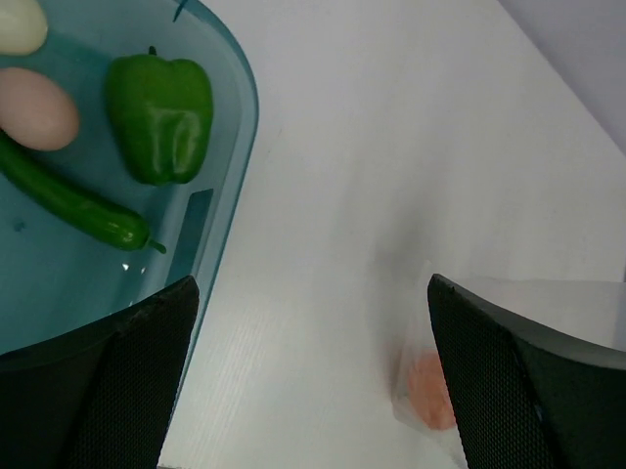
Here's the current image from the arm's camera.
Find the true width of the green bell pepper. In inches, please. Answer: Roughly 2.8 inches
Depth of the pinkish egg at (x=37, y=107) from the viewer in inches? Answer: Roughly 9.9 inches
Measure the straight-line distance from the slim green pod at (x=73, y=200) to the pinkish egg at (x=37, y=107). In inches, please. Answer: Roughly 2.5 inches
